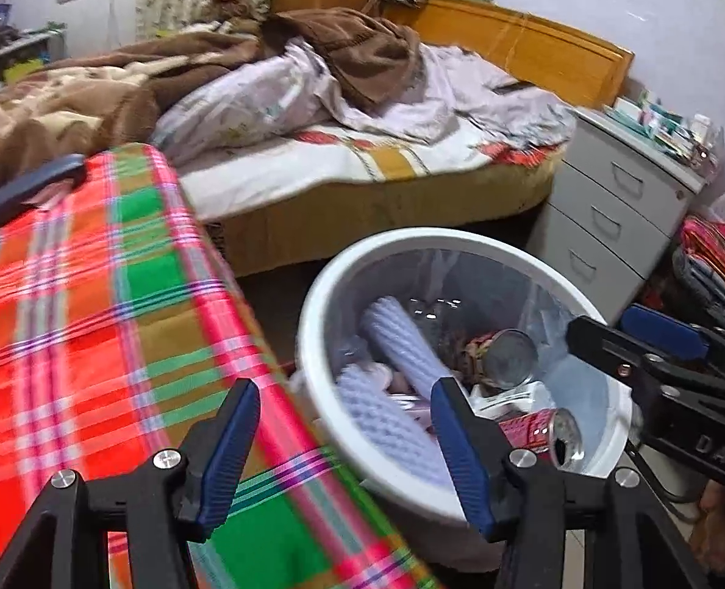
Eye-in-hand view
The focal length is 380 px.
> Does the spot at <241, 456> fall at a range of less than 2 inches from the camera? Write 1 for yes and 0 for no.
0
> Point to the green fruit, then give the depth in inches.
I don't see a green fruit.
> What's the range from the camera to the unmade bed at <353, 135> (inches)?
Roughly 30.3 inches.
